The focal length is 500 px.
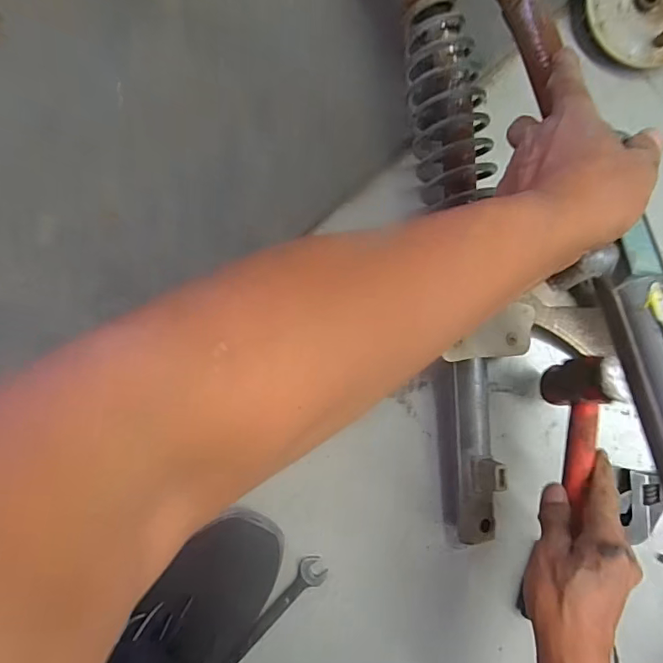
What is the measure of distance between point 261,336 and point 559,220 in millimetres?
164

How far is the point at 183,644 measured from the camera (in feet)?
1.369

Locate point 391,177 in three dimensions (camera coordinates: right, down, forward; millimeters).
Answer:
(65, -152, 521)

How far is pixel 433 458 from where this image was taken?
0.495 m

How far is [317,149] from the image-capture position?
1.756ft

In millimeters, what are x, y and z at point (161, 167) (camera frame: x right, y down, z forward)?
(-158, -154, 537)

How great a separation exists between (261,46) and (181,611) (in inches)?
21.44

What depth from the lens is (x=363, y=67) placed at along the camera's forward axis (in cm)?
53.2

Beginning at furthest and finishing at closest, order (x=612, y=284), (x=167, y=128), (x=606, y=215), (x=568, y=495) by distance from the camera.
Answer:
(x=167, y=128) → (x=568, y=495) → (x=612, y=284) → (x=606, y=215)

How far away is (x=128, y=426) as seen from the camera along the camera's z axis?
0.484 feet

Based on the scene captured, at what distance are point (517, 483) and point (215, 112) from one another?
0.487 m

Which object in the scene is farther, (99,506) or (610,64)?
(610,64)

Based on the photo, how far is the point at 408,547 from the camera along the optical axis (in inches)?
19.21

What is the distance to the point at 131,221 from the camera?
53.0cm

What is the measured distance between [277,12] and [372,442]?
445mm

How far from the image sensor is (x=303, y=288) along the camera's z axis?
18.3cm

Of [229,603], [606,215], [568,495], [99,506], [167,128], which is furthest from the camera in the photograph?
[167,128]

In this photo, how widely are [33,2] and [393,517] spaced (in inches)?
23.97

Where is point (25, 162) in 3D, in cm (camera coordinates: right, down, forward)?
(-28.1, -15.3, 54.0)

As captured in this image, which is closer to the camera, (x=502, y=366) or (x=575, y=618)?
(x=575, y=618)

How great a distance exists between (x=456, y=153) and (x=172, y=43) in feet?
1.003

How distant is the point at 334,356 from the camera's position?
0.184m

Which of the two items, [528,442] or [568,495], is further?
[528,442]
